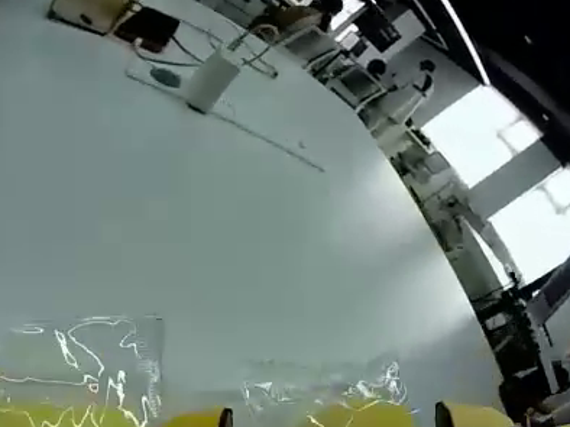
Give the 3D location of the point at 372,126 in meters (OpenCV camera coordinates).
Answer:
(0.978, -1.040, 3.387)

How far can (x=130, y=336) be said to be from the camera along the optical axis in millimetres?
126

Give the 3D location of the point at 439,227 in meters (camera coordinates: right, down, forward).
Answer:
(2.423, 0.171, 4.420)

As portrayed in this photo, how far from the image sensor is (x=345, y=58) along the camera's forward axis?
3396 millimetres

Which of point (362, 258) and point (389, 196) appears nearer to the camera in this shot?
point (362, 258)

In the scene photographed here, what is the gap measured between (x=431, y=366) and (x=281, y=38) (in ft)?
7.959

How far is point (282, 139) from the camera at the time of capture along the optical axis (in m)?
0.412

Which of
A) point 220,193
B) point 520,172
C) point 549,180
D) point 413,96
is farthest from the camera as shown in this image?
point 520,172

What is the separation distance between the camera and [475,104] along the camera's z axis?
469.2cm

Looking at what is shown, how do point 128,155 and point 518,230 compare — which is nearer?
point 128,155

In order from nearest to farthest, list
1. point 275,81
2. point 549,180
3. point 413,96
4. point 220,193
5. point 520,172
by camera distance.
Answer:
point 220,193
point 275,81
point 413,96
point 549,180
point 520,172

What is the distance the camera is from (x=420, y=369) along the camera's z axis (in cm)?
27.6

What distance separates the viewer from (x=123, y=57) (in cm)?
27.9

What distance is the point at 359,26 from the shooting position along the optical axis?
3.000 metres

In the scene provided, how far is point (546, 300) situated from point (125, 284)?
95.5cm

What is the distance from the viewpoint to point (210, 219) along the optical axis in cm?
22.0

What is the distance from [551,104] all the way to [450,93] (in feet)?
7.632

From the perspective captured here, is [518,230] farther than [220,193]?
Yes

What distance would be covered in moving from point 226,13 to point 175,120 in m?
2.826

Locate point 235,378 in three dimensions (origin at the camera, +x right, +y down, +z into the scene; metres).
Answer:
(-0.030, 0.088, 0.148)

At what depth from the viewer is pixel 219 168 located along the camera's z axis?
0.269m

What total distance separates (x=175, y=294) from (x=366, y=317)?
0.187 meters

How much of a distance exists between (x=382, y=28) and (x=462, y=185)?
2921 mm
